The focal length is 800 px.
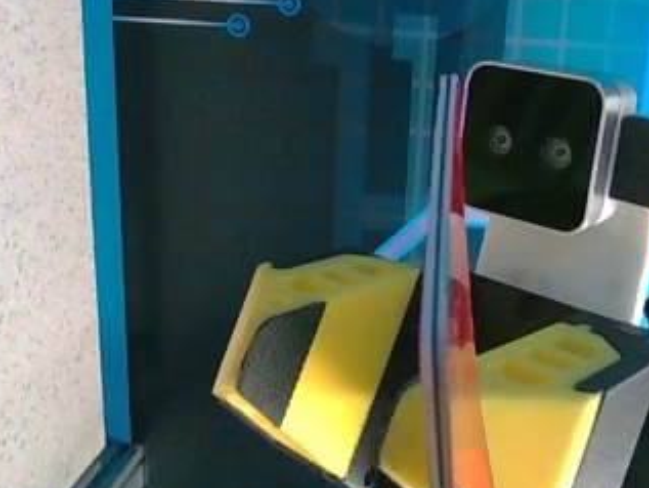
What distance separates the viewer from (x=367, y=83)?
24.99 inches

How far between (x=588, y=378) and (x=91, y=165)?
0.526m

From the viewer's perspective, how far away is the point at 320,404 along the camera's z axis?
18.3cm

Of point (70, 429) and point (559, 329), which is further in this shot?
point (70, 429)

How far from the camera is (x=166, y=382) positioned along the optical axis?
72.6 centimetres

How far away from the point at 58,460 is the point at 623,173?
1.631ft

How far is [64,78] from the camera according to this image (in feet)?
1.839

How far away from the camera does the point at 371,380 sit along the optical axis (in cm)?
19.7

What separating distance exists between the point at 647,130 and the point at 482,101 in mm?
45

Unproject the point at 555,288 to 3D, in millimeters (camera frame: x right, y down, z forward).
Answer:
(64, 12, 214)

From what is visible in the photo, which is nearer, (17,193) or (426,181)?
(17,193)

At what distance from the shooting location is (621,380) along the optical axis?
153 mm

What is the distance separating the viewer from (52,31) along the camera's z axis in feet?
1.766

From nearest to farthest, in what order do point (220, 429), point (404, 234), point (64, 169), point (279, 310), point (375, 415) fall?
point (279, 310) → point (375, 415) → point (64, 169) → point (404, 234) → point (220, 429)

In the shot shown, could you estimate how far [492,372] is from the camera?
0.151m

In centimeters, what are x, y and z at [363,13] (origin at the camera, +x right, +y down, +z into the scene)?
(3.1, -17.8, 62.1)

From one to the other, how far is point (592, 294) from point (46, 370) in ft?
1.447
